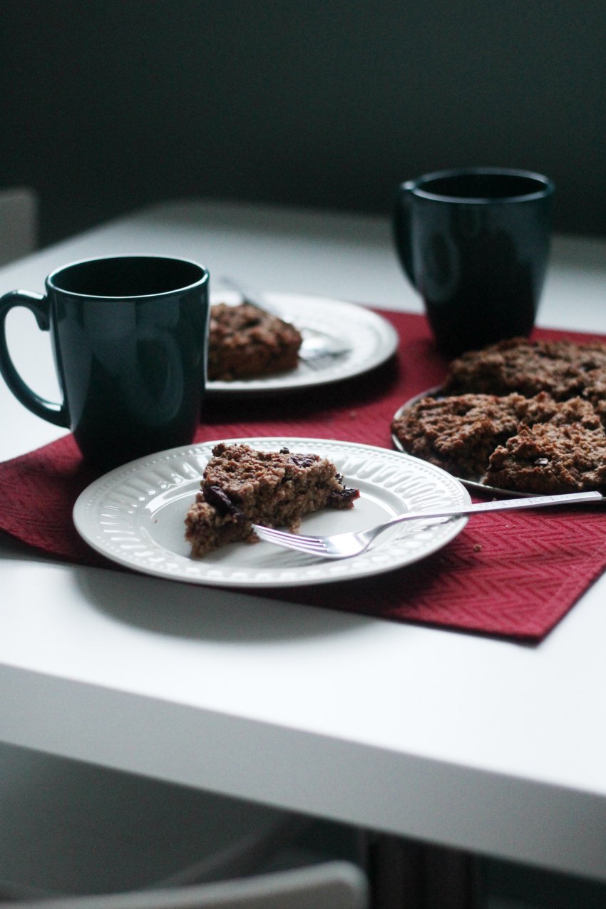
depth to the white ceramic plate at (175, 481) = 31.0 inches
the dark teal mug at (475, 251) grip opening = 3.6 inches
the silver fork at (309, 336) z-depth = 39.2 inches
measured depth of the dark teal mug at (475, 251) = 37.8 inches
